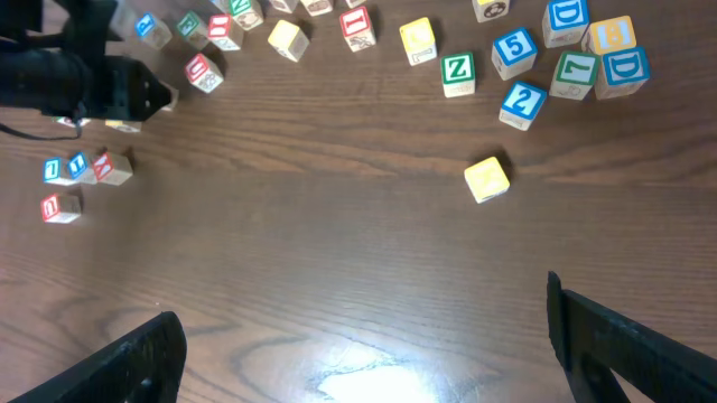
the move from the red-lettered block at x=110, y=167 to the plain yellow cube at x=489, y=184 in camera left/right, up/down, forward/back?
right by 43 cm, down by 3 cm, back by 14 cm
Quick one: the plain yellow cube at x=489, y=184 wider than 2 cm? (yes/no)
yes
